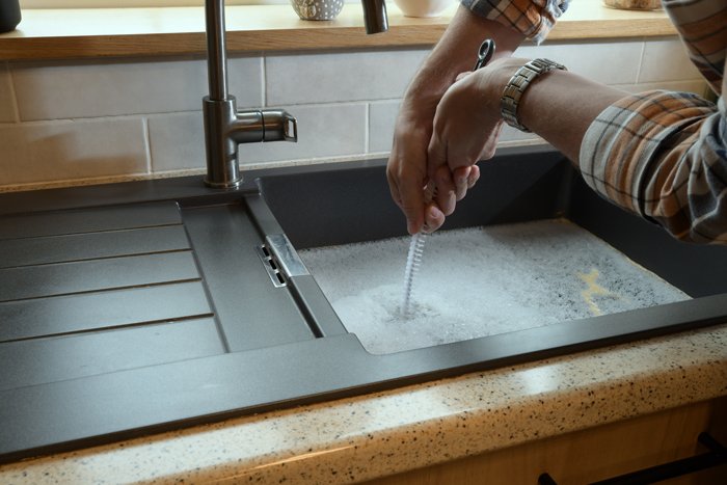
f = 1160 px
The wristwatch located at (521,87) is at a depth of 39.6 inches.
